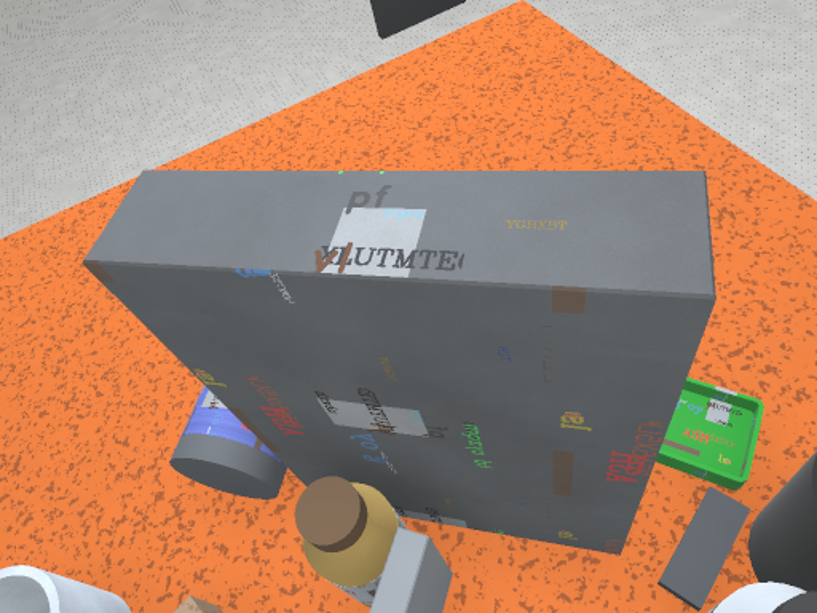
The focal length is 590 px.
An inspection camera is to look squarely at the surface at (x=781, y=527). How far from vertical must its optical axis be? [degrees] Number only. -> 90
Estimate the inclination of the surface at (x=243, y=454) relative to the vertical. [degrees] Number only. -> 50
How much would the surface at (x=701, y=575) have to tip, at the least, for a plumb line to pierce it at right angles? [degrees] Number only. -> 0
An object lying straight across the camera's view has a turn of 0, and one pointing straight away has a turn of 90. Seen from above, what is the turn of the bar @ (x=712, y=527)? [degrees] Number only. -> 51
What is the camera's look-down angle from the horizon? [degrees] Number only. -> 53
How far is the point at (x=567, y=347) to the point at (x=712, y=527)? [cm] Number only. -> 22
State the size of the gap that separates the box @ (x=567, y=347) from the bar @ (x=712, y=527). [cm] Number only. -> 2
